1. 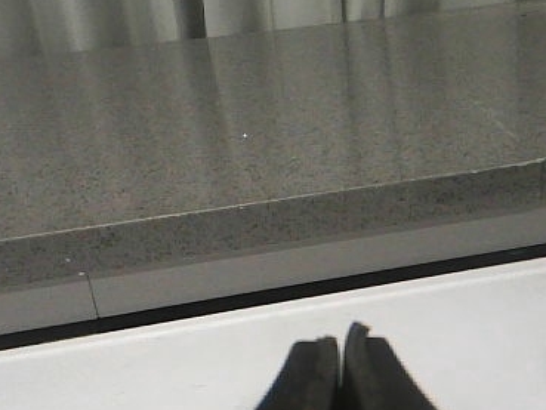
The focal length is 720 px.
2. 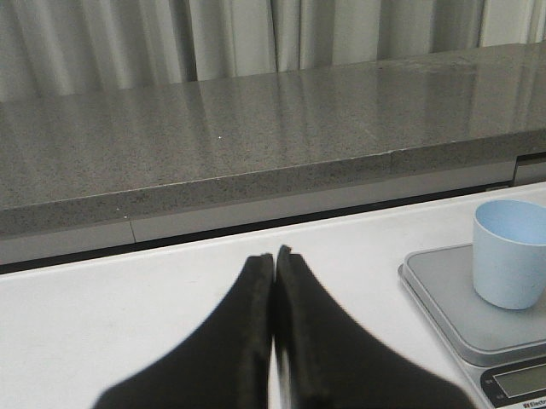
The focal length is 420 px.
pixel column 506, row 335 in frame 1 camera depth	52.5 cm.
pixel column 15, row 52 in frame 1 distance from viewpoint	113.6 cm.
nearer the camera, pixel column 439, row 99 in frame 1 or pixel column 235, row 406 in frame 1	Pixel column 235, row 406 in frame 1.
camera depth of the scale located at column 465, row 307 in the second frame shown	39.6 cm.
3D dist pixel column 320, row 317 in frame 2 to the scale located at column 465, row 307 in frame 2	37.1 cm.
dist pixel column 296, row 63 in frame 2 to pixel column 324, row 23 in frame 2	12.9 cm.
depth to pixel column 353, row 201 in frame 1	57.3 cm.
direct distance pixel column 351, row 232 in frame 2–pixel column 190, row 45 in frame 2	75.7 cm.
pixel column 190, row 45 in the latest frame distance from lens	110.7 cm.
